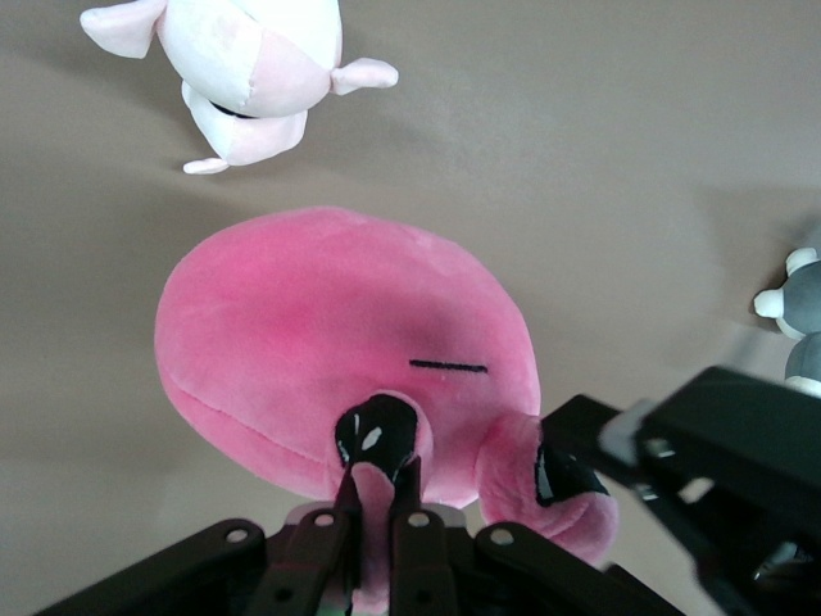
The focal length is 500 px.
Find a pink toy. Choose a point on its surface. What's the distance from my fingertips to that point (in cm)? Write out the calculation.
Where the fingertips would meet: pixel (383, 501), depth ≈ 16.4 cm
Pink toy: pixel (300, 315), depth ≈ 17.9 cm
Ahead = object depth − fingertip depth = 17.9 − 16.4 = 1.5 cm
Right of the fingertips ≈ -3.1 cm
Down from the fingertips ≈ -6.2 cm
Distance = √(ahead² + right² + down²) = √(1.5² + (-3.1)² + (-6.2)²) = 7.1 cm
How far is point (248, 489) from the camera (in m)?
0.541
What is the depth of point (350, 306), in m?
0.179
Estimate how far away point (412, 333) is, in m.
0.176
